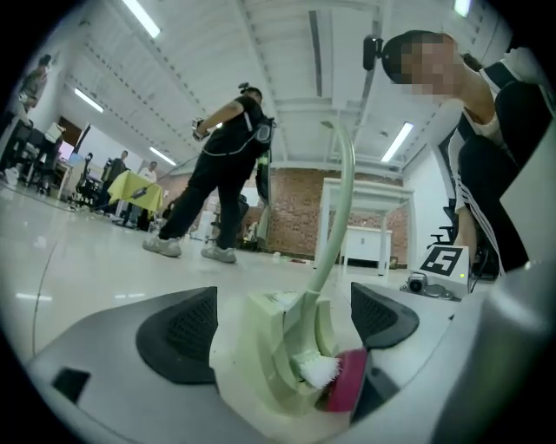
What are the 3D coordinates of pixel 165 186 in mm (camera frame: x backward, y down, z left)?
(-4772, -1617, 5447)

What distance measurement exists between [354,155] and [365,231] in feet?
6.154

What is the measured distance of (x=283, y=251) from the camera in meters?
3.093

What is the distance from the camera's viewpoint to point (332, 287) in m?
0.638

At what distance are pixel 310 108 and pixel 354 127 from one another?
104.1 cm

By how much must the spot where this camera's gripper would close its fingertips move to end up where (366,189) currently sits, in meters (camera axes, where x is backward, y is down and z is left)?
(-0.832, -0.307, -0.671)

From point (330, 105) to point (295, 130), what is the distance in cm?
102.2

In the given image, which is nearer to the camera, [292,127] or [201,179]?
[201,179]

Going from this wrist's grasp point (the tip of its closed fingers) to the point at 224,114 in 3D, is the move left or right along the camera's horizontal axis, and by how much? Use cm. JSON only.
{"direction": "left", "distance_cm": 37.9}

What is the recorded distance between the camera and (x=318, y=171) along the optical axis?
11.312 feet

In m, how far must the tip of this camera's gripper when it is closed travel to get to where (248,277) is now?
0.575

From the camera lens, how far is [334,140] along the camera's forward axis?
2.623 m

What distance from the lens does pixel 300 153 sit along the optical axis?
3.552 m

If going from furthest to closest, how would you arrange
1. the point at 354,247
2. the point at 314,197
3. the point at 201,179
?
the point at 314,197, the point at 354,247, the point at 201,179

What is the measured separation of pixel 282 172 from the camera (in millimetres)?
3654

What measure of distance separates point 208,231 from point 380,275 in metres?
3.785

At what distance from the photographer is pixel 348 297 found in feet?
1.549

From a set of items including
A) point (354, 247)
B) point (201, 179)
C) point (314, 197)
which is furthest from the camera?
point (314, 197)

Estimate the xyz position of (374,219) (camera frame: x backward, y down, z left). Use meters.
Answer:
(-2.836, -0.019, -2.278)

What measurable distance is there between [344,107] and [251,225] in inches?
115.08

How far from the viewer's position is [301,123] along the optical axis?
256.0 cm

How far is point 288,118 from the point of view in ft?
8.148

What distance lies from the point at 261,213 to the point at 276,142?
2001mm

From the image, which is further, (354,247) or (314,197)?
(314,197)

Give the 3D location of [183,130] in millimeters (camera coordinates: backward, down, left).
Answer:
(-2886, -2710, 2959)

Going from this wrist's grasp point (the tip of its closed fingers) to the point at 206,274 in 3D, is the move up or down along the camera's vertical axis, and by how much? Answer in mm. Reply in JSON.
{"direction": "down", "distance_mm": 185}
